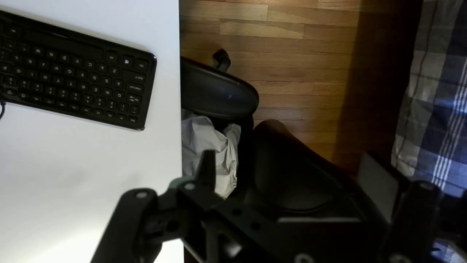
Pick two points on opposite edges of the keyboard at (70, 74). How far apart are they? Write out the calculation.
True size ~ 13.6 cm
Endpoints: (62, 113), (80, 33)
Apparent size = sqrt((80 - 62)**2 + (113 - 33)**2) = 82 px
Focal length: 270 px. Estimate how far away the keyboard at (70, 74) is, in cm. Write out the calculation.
Distance from the camera = focal length * true size / apparent size = 270 * 13.6 / 82 = 44.8 cm
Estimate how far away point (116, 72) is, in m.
0.444
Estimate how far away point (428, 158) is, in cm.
86.5
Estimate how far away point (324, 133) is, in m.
1.384
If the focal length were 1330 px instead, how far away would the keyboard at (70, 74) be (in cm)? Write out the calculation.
Distance from the camera = focal length * true size / apparent size = 1330 * 13.6 / 82 = 220.6 cm
